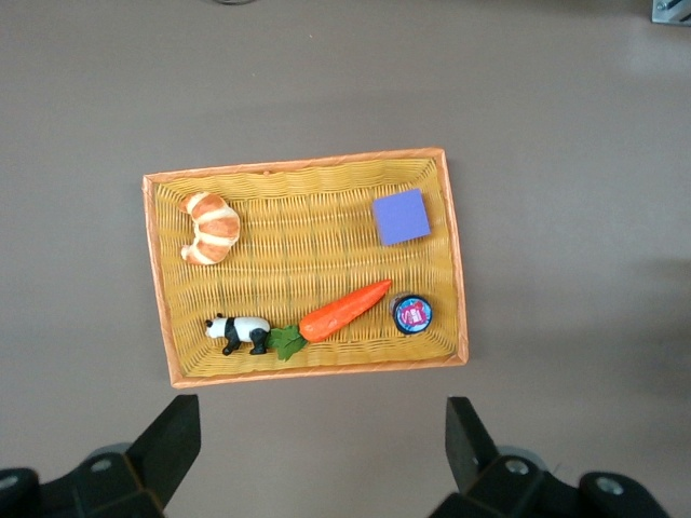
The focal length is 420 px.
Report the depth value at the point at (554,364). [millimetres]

599 mm.

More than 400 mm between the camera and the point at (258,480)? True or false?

True.

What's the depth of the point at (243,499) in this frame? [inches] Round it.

24 in.

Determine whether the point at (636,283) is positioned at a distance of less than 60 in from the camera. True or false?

True.

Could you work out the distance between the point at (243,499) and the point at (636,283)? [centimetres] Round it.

65 cm.

